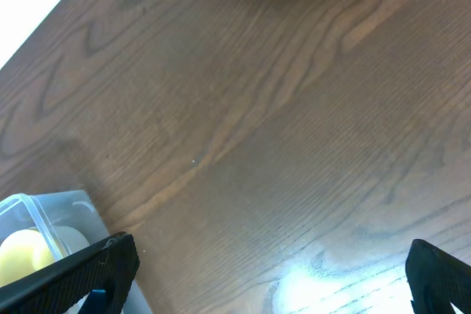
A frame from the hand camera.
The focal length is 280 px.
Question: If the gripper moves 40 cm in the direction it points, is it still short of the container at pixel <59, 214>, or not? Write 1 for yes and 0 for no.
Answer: 0

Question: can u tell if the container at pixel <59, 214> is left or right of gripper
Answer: left

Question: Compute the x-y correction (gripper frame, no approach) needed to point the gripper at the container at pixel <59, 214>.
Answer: 28.8 cm to the left; 16.2 cm down

